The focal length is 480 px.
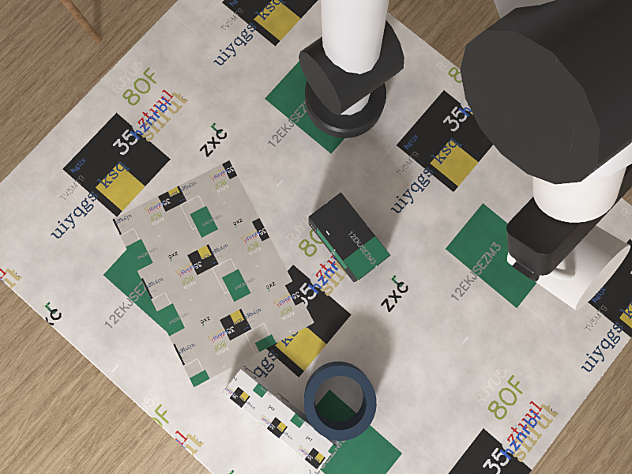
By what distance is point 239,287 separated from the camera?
764 millimetres

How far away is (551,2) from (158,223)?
0.658 metres

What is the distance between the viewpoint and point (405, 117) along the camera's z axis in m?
0.804

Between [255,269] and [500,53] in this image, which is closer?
[500,53]

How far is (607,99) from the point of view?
22.7 cm

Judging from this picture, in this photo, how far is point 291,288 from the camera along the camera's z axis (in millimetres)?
765

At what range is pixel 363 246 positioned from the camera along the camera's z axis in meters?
0.701

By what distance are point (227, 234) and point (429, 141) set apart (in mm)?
365

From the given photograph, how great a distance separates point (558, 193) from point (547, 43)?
161 mm

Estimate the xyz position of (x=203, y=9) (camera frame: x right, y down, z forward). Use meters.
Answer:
(-0.192, -0.389, 0.824)

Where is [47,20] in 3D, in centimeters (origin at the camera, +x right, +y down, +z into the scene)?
(-100.5, -81.3, 180.7)

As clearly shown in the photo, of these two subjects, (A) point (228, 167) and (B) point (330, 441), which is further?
(A) point (228, 167)

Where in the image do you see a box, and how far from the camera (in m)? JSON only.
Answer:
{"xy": [347, 237], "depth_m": 0.702}

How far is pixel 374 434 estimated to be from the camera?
2.421ft

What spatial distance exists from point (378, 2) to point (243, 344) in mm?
513

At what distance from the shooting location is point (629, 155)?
30.2 centimetres

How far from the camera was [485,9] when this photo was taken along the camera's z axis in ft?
6.020
